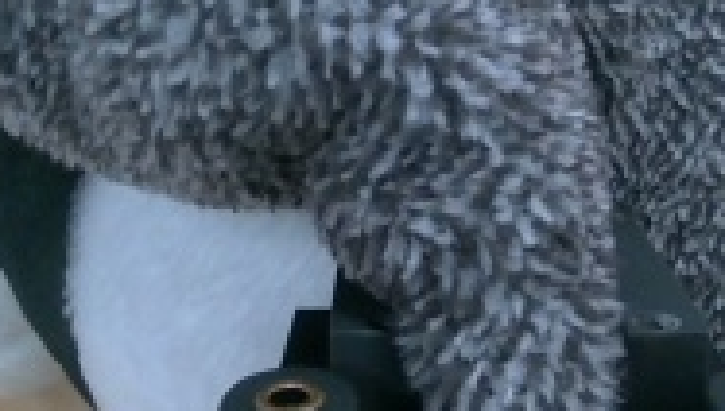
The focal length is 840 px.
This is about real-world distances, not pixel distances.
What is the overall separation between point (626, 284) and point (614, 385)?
0.013 meters

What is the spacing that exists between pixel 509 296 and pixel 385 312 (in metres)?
0.013

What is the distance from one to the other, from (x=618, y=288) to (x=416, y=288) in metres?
0.022

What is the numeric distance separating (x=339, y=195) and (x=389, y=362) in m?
0.016

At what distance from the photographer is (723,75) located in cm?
10.0

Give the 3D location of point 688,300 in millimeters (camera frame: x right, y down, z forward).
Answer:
(32, 9, 80)

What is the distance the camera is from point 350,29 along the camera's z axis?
0.076m

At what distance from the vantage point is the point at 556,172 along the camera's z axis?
0.248 ft

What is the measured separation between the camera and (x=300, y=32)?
3.04 inches

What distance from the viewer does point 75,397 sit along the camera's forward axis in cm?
21.5

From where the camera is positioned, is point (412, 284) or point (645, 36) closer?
point (412, 284)

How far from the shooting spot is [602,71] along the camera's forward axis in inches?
3.87

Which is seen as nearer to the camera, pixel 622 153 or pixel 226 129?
pixel 226 129

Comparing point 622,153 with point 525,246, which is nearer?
point 525,246

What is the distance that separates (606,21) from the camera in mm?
96

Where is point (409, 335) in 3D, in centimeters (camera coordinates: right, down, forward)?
(0.4, 1.2, 7.7)

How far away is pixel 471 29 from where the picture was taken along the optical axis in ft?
0.251

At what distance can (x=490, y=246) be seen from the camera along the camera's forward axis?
7.4 cm

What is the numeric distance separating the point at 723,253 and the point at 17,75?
0.274ft

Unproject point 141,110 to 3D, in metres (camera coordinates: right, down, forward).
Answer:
(-0.021, -0.009, 0.082)
